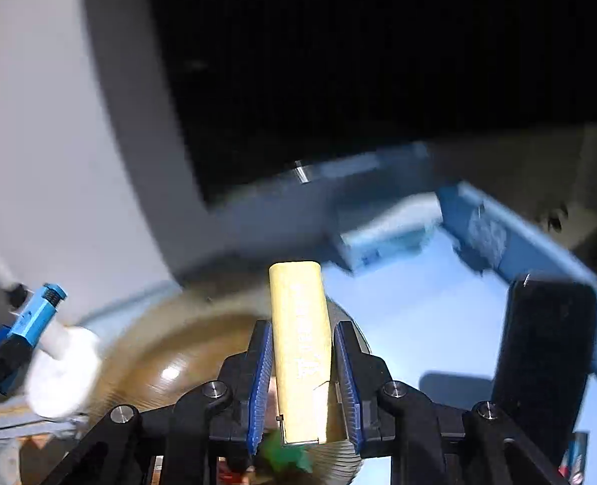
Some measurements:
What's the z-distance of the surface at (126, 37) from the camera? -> ~0.245 m
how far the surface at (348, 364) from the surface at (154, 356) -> ~0.291 m
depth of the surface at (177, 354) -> ~0.317 m
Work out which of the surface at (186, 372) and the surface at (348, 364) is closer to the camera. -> the surface at (348, 364)
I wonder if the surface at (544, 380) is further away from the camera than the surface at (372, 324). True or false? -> false
